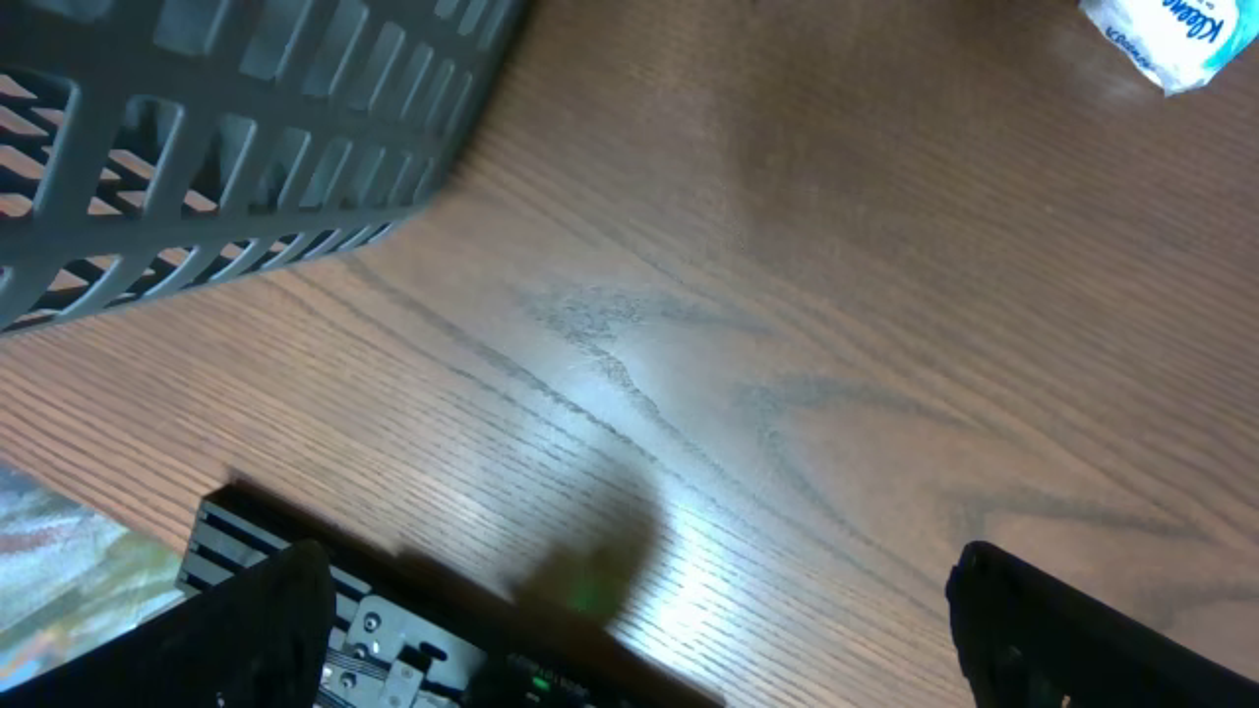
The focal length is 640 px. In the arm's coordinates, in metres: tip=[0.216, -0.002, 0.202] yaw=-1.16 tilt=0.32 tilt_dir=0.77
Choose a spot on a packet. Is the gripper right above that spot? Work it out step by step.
Packet: pixel (1183, 38)
Spot straight below the gripper: (684, 358)
Offset right in the picture ≈ 0.182 m
Offset up in the picture ≈ 0.128 m
Picture right, in the arm's axes = (cos(yaw), sin(yaw)) = (cos(-1.16), sin(-1.16)) = (0.399, -0.917)
Picture up, in the arm's axes = (-sin(yaw), cos(yaw)) = (0.917, 0.399)
Move = offset right × picture right + offset up × picture up = 0.182 × (0.399, -0.917) + 0.128 × (0.917, 0.399) = (0.190, -0.116) m
Goal = tip + move = (0.216, -0.002) + (0.190, -0.116) = (0.406, -0.118) m
Distance to move = √(0.190² + (-0.116)²) = 0.223 m
Lined up (within 0.02 m)? 0.223 ≥ 0.02, so no
